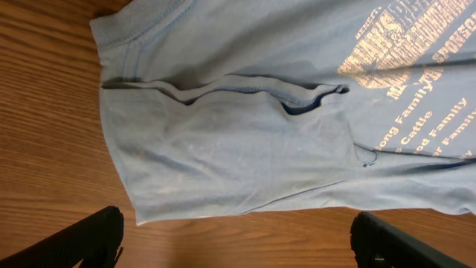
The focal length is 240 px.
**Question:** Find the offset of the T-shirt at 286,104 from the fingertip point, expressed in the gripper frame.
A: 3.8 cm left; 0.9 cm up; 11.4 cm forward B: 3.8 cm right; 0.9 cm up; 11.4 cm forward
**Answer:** B

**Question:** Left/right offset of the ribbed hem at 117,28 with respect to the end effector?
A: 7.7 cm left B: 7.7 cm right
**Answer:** A

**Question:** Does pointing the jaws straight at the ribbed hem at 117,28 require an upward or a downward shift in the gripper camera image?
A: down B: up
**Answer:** B

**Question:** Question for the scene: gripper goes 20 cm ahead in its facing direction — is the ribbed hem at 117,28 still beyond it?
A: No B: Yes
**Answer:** A

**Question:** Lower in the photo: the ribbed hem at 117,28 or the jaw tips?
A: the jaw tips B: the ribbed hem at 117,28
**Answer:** A

